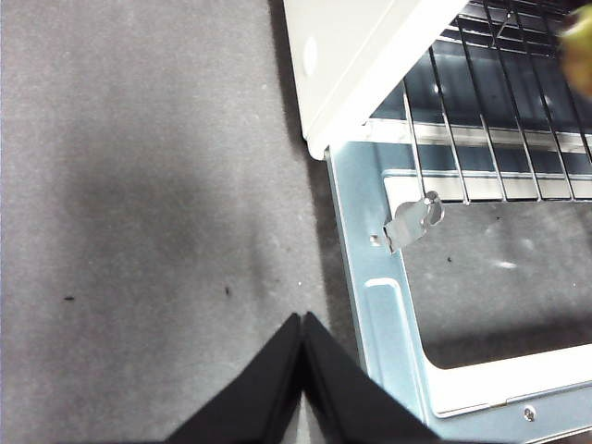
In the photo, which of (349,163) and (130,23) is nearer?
(349,163)

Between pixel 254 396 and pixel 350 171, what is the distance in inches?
6.37

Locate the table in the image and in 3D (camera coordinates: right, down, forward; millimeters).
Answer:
(140,186), at (-88, -20, 229)

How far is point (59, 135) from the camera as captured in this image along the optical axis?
0.737 ft

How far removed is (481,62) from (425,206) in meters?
0.189

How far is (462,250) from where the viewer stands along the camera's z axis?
285 millimetres

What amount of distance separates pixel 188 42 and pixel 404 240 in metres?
0.187

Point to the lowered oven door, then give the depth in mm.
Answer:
(389,314), 201 mm

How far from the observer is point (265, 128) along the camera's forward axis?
267mm

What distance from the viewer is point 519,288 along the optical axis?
288 millimetres

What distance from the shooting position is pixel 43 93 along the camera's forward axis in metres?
0.230

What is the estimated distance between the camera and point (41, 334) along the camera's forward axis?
191mm

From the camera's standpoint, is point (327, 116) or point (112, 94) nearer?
point (327, 116)

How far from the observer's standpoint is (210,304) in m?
0.219

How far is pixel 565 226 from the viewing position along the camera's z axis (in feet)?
1.062

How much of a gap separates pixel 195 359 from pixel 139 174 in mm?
104

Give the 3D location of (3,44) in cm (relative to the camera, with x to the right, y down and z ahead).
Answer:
(-16.6, -9.9, 23.2)

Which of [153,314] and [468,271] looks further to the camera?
[468,271]

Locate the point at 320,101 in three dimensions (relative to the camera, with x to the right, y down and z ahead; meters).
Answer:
(0.009, -0.063, 0.217)
